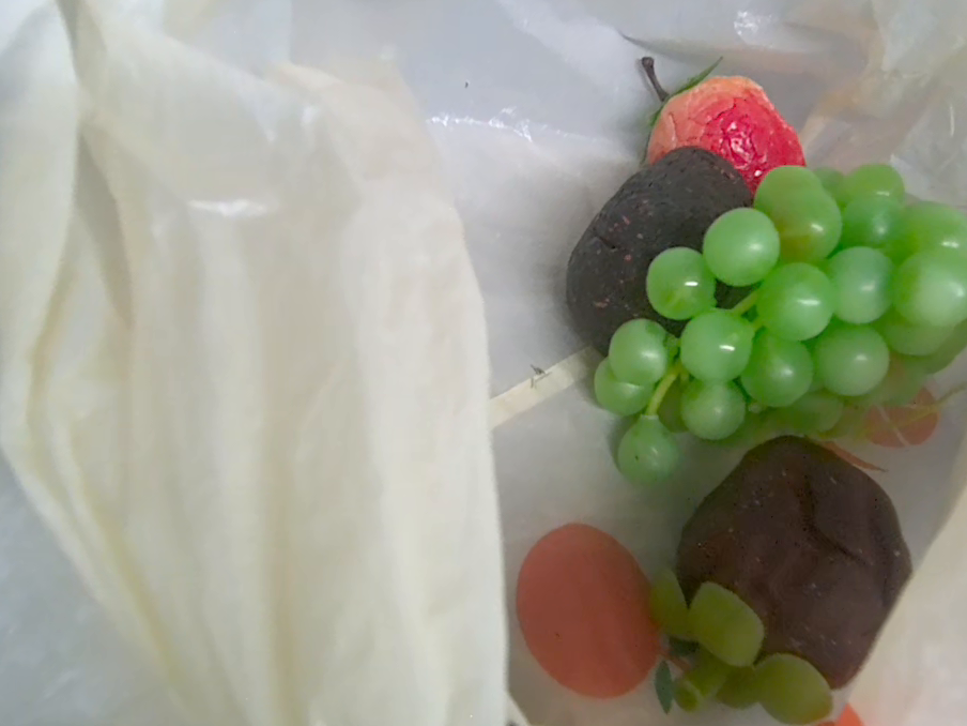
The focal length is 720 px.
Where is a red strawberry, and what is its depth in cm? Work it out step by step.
Location: (717, 117)
Edge pixels: (657, 115), (801, 145)
Span in the image = sqrt((801 - 657)^2 + (145 - 115)^2) = 147 px
Physical span: about 5.4 cm
Depth = focal length * physical span / span in the image = 720 * 5.4 / 147 = 26.4 cm
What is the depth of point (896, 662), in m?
0.093
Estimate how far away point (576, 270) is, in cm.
23.1
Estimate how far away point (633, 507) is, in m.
0.219
